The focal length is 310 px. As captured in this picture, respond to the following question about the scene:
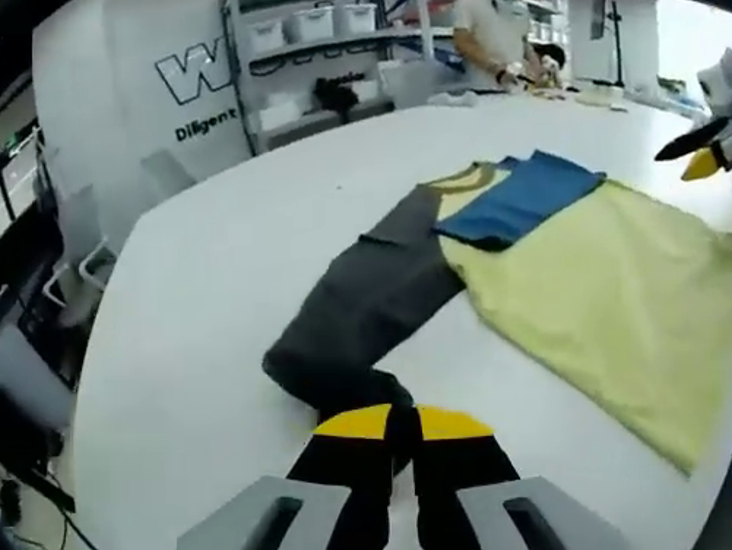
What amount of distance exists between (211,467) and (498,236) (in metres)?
0.316

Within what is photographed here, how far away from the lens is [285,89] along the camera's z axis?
88.02 inches

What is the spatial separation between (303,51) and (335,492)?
9.588ft

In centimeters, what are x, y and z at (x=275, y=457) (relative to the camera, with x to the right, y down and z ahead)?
(-6.2, 11.7, 17.0)

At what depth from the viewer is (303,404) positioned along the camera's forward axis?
0.200 m

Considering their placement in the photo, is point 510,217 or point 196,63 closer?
point 510,217

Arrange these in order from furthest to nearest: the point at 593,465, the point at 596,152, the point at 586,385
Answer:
1. the point at 596,152
2. the point at 586,385
3. the point at 593,465

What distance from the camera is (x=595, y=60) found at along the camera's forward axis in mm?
2900

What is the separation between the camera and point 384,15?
2.263 meters

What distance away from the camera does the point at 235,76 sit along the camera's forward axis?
1.967m

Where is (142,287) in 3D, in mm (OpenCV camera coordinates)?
(-361, 21, 402)

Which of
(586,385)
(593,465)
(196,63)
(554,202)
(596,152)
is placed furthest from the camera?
(196,63)

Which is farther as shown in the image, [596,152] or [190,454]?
[596,152]

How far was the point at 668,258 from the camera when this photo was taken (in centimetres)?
20.7

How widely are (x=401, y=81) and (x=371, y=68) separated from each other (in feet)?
1.078

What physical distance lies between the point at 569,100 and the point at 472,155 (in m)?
1.068

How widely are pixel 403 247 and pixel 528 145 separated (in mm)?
434

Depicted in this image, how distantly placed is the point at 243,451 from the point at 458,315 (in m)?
0.190

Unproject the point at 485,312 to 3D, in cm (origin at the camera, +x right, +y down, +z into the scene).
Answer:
(9.1, 2.9, 22.4)

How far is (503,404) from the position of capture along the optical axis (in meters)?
0.165

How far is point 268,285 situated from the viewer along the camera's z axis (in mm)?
322

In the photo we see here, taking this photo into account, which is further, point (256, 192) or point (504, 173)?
point (256, 192)

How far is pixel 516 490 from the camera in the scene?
0.170 ft
